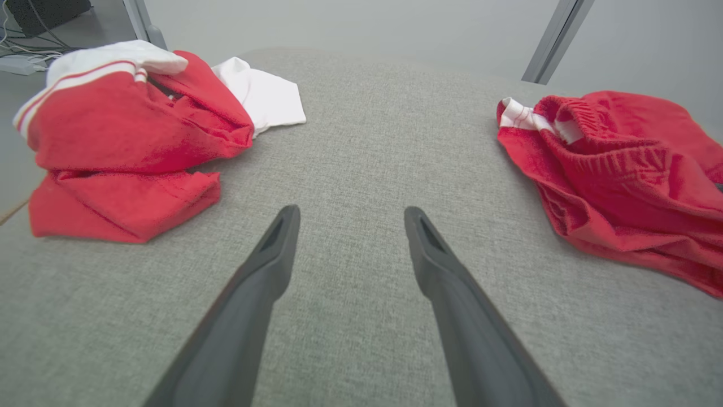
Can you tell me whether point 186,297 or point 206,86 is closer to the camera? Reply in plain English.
I'd say point 186,297.
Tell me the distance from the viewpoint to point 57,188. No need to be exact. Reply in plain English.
Its depth is about 14 cm.
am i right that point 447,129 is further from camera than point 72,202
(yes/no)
Yes.
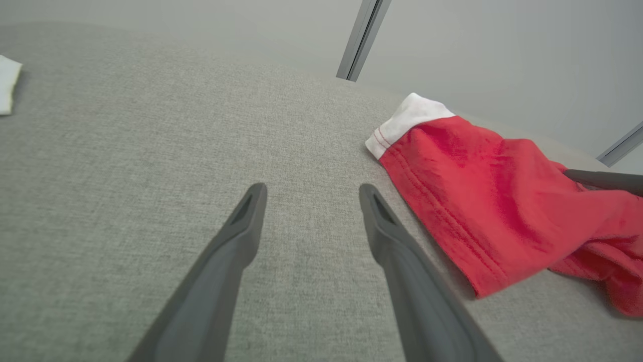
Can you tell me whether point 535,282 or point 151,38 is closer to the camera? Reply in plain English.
I'd say point 535,282.
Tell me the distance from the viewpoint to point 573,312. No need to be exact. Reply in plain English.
Its depth is about 16 cm.
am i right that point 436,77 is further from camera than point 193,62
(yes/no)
Yes.
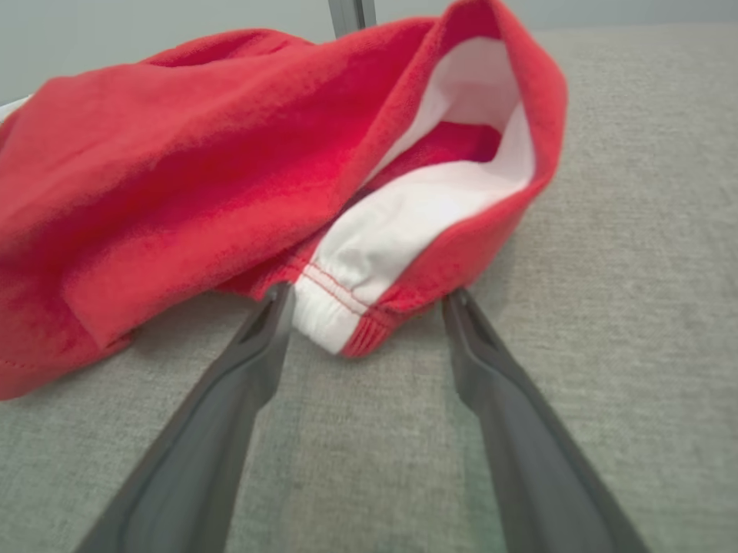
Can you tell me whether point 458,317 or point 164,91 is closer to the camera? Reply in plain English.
I'd say point 458,317.
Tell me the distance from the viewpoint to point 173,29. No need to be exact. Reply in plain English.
Its depth is about 61 cm.
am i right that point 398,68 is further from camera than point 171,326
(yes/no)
No.
